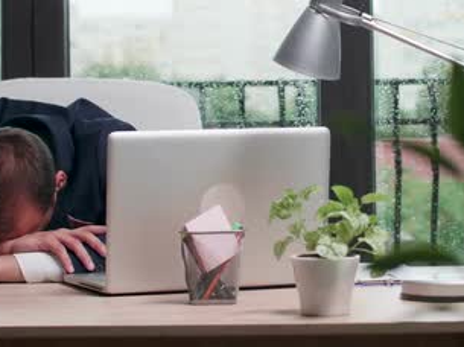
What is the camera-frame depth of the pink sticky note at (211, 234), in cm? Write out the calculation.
Edges: (198, 215), (227, 261)
Physical span across the view ≈ 8.4 cm
Span in the image = √((227 − 198)² + (261 − 215)²) = 54 px
Focal length ≈ 1900 px
Distance from the camera = focal length × physical span ÷ span in the image = 1900 × 8.4 ÷ 54 = 295.6 cm
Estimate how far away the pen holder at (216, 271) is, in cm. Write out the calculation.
Edges: (213, 232), (213, 303)
Physical span across the view ≈ 11.0 cm
Span in the image = 303 − 232 = 71 px
Distance from the camera = focal length × physical span ÷ span in the image = 1900 × 11.0 ÷ 71 = 294.4 cm
